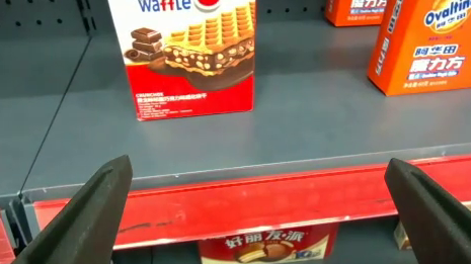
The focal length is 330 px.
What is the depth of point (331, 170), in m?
0.24
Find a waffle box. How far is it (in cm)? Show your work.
Location: (185, 34)
Endpoints: (123, 58), (253, 58)
Span in the image = 253 − 123 = 130 px
Actual span ≈ 10.4 cm
Distance from the camera = focal length × actual span / span in the image = 330 × 10.4 / 130 = 26.4 cm
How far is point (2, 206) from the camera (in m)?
0.22
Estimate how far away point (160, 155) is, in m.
0.25
